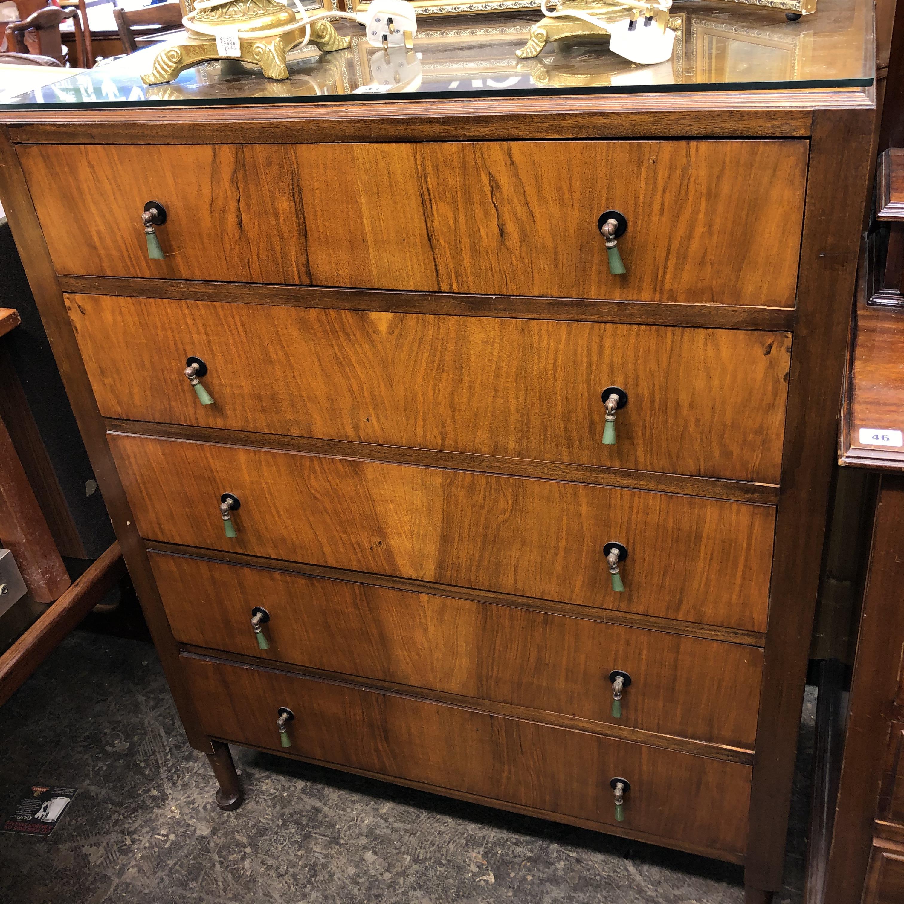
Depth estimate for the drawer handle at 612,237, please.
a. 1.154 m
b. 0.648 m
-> a
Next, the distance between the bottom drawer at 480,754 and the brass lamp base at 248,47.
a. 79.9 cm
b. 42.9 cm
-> a
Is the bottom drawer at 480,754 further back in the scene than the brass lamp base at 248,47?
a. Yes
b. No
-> a
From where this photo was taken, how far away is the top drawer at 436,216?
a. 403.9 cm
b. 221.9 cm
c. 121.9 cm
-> c
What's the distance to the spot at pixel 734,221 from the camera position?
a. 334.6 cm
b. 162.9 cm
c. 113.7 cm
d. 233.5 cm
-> c
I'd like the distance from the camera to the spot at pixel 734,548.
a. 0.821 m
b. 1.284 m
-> b
